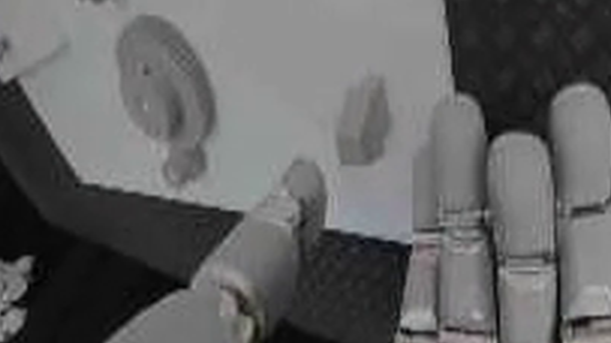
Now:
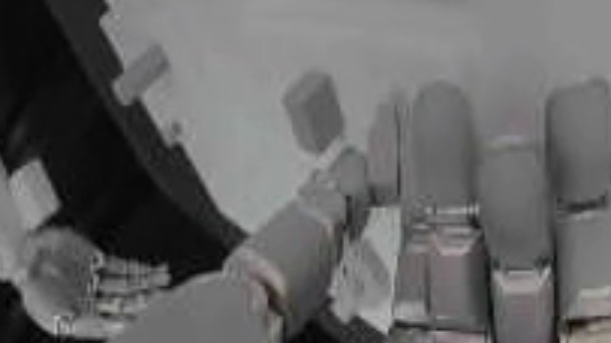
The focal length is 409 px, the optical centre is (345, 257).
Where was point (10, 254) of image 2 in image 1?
out of view
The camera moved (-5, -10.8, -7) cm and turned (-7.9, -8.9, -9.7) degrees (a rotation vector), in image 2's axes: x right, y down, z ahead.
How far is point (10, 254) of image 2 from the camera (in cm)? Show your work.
Same point in image 1: out of view, so can't triangulate
Depth ≈ 31.8 cm
